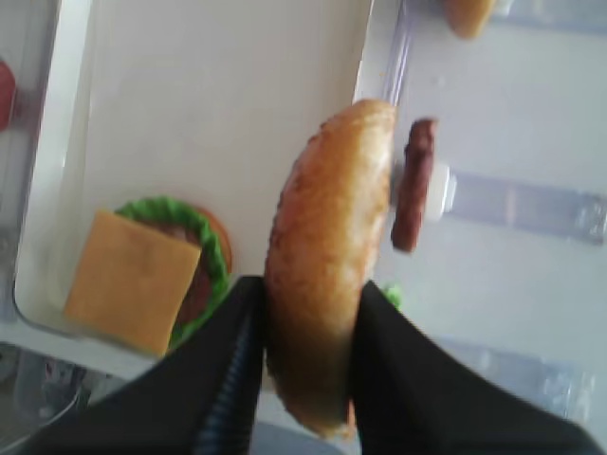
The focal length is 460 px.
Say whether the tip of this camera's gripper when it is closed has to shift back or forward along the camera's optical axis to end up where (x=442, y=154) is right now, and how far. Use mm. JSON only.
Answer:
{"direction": "forward", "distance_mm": 213}

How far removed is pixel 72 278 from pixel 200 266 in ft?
0.435

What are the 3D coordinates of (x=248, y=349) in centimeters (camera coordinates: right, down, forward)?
(-1.2, 2.8, 9.6)

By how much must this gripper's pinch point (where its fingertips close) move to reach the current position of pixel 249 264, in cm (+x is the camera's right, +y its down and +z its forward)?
(-4.5, 1.6, 24.7)

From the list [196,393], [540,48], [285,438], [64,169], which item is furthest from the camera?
[64,169]

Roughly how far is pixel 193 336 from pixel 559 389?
32.3 cm

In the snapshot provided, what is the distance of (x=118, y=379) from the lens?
1.289 ft

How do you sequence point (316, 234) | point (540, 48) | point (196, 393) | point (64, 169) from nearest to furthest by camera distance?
1. point (196, 393)
2. point (316, 234)
3. point (540, 48)
4. point (64, 169)

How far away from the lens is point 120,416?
0.061 meters

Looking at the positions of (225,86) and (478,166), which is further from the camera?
(225,86)

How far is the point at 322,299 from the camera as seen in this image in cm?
9.5

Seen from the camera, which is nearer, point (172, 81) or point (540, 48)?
point (540, 48)

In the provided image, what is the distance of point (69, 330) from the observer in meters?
0.396

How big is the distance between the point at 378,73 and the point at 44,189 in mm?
293

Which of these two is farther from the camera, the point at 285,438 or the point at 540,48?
the point at 285,438

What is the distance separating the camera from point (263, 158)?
36.7 centimetres

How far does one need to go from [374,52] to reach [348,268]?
0.291 m

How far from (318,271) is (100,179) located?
1.164 ft

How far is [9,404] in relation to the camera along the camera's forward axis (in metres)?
0.471

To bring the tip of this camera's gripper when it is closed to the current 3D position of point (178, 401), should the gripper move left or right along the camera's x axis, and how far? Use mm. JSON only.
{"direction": "left", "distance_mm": 17}

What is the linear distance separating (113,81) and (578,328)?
40.3 centimetres

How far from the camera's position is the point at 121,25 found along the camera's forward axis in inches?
15.33

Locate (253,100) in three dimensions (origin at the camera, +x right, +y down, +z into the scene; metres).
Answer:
(-0.042, -0.090, 0.369)

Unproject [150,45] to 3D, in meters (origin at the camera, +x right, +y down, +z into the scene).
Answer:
(-0.129, -0.139, 0.384)

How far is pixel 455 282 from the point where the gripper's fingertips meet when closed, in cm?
24.1

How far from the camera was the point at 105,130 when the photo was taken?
0.394m

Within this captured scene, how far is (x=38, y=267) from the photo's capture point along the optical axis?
40.2 centimetres
